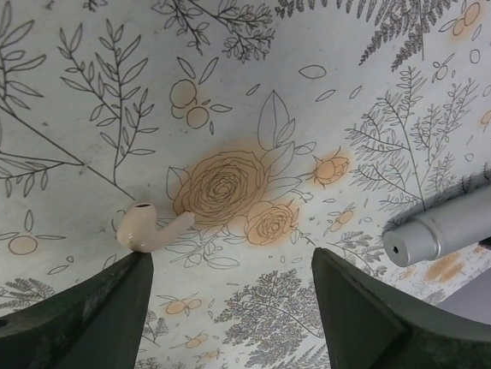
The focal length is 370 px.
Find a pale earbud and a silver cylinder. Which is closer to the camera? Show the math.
Pale earbud: pixel (140, 237), depth ~ 14.3 cm
Silver cylinder: pixel (452, 226), depth ~ 23.2 cm
Comparison: 14.3 < 23.2
Closer to the camera: pale earbud
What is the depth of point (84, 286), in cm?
10.1
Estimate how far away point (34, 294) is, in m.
0.15
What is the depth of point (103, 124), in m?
0.11
